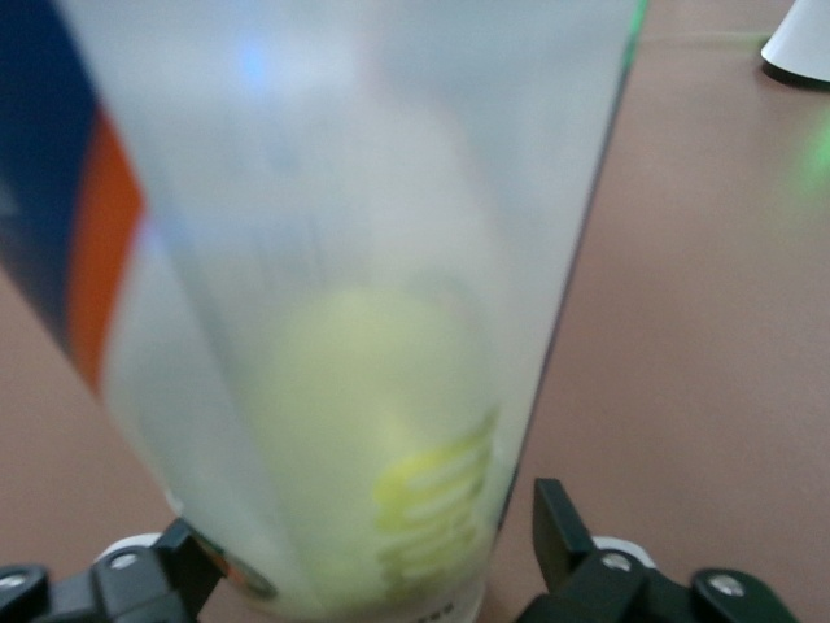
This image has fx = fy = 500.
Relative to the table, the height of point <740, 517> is zero centimetres.
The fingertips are four centimetres off the table.
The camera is twenty centimetres above the table.
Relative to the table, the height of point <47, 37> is eighteen centimetres.
